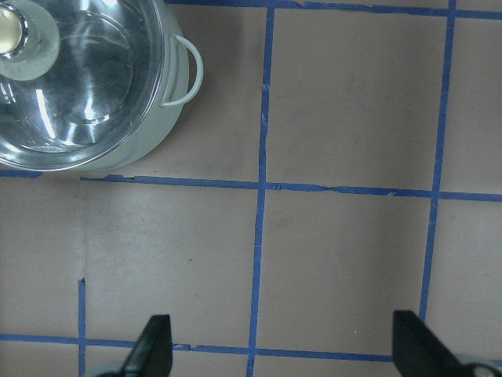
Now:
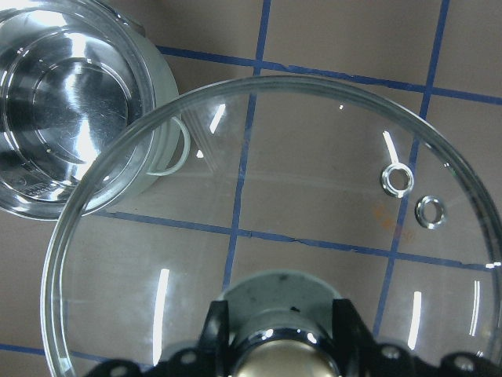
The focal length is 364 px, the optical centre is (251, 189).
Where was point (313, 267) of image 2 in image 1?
[350, 217]
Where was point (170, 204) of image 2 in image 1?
[191, 162]
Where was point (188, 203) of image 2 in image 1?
[210, 159]
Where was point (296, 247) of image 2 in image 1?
[329, 196]
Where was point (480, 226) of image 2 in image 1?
out of view
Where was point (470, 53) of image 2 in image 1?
out of view
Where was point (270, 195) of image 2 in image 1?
[296, 141]
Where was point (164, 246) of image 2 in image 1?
[188, 208]
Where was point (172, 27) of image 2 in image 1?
out of view
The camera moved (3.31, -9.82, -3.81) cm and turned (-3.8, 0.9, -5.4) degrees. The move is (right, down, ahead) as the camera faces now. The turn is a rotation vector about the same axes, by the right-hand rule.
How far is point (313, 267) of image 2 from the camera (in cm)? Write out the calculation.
In image 1: (350, 217)
Lens distortion: small
Corrected for the turn = (350, 217) rotated by (3.8, -0.9, 5.4) degrees = (342, 202)
Shift in y = 202 - 267 = -65 px
Pixels from centre = 202 - 189 = 13 px
Depth = (focal length * move down - pixels from centre * move ahead) / shift = (364 * (-9.82) - 13 * (-3.81)) / (-65) = (-3574.48 - (-49.53)) / (-65) = -3524.95 / (-65) = 54.2 cm
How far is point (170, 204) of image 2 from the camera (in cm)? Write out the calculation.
In image 1: (191, 162)
Lens distortion: small
Corrected for the turn = (191, 162) rotated by (3.8, -0.9, 5.4) degrees = (189, 132)
Shift in y = 132 - 204 = -72 px
Pixels from centre = 132 - 189 = -57 px
Depth = (focal length * move down - pixels from centre * move ahead) / shift = (364 * (-9.82) - (-57) * (-3.81)) / (-72) = (-3574.48 - 217.17) / (-72) = -3791.65 / (-72) = 52.7 cm
